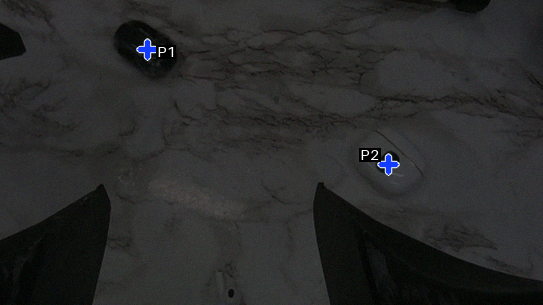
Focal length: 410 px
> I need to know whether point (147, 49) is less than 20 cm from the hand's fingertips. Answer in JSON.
{"result": false}
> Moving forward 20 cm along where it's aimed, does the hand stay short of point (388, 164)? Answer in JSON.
{"result": false}
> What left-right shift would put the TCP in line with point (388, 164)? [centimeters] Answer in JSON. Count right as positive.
{"right_cm": 13.1}
